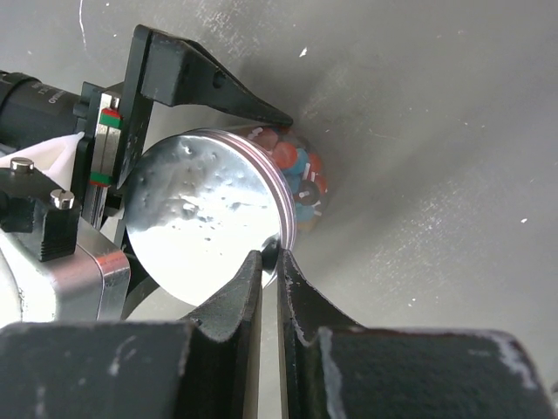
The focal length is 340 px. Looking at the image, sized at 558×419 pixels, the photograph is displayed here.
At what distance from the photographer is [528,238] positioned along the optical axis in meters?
0.203

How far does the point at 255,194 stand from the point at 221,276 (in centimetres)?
4.5

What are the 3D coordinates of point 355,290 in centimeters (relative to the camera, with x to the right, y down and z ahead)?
(5.6, 5.7, 24.9)

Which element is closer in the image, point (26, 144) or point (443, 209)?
point (26, 144)

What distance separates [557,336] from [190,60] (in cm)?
26.2

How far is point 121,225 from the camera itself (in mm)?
190

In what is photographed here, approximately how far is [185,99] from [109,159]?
1.51 inches

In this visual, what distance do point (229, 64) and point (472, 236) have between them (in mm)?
195

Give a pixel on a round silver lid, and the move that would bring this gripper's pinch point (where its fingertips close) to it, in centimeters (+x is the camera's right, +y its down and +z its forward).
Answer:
[205, 218], offset (-3.0, -1.7, 0.7)

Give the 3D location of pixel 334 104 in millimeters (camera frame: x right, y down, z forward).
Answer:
(36, -69, 218)

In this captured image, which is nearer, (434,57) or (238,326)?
(238,326)

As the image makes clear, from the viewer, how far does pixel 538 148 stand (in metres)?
0.189

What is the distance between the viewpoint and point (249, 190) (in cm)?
14.5

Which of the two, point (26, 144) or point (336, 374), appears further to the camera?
point (26, 144)

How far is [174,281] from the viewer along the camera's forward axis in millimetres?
172

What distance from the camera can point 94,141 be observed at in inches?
5.07

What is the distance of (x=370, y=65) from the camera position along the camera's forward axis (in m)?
0.206

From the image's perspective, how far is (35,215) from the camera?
84mm
